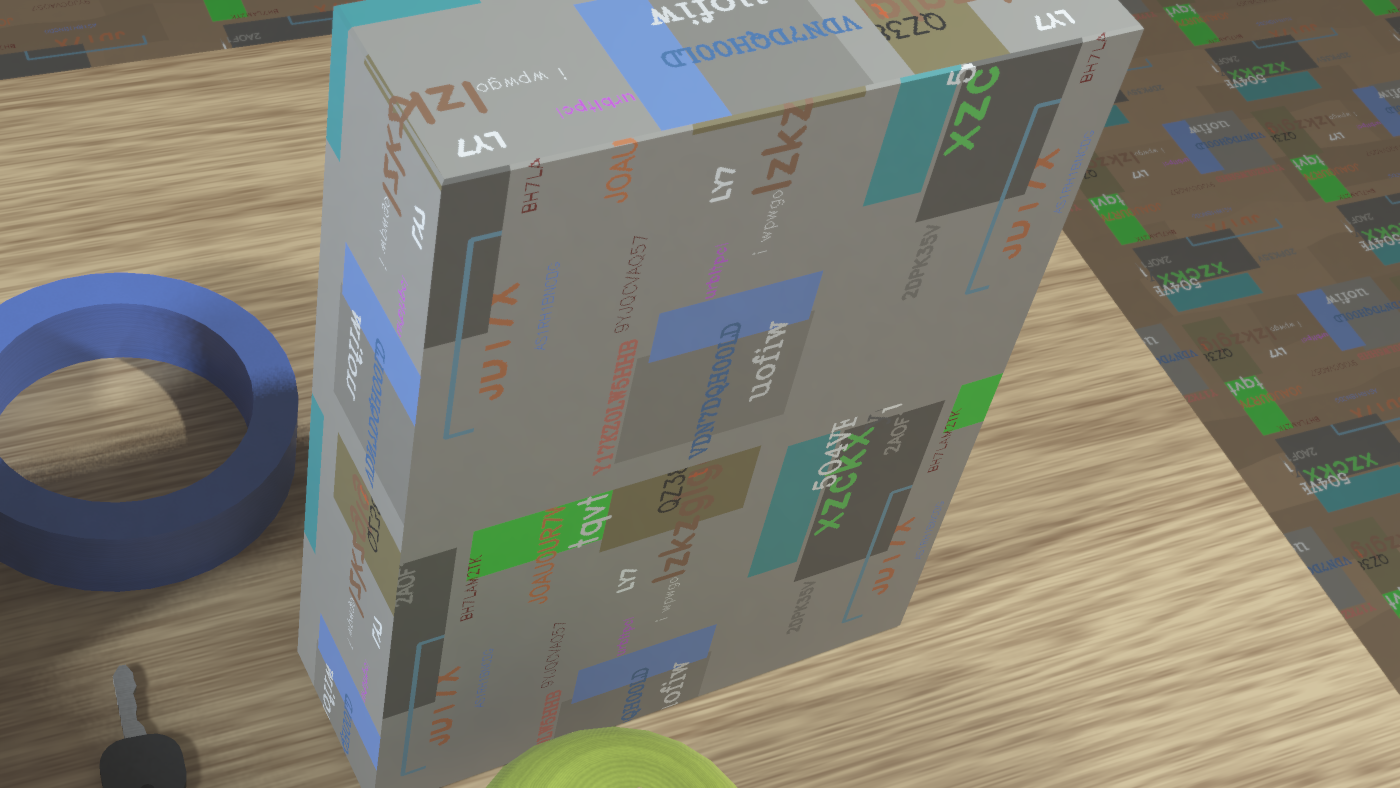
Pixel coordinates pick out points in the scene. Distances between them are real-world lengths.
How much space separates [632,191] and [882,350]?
111 millimetres

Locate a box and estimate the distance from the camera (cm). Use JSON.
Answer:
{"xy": [658, 339], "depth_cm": 47.2}

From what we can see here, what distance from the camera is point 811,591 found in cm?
59.6

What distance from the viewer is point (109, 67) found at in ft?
2.441

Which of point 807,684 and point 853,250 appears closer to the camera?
point 853,250

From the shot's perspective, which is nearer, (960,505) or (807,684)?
(807,684)

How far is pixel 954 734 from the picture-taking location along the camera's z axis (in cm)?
61.8

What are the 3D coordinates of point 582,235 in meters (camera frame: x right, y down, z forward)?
(-0.024, -0.032, 0.433)

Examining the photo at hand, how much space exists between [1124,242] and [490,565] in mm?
1317

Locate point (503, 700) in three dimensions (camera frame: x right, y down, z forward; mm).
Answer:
(-51, 80, 558)

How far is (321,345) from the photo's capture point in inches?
19.69

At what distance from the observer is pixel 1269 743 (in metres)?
0.635

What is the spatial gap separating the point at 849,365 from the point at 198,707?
0.673 ft

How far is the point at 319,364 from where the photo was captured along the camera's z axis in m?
0.506

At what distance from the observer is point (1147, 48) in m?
1.934

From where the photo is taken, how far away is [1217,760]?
0.628m

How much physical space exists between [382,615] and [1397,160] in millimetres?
1560

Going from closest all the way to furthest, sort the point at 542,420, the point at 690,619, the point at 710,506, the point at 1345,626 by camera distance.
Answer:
the point at 542,420
the point at 710,506
the point at 690,619
the point at 1345,626
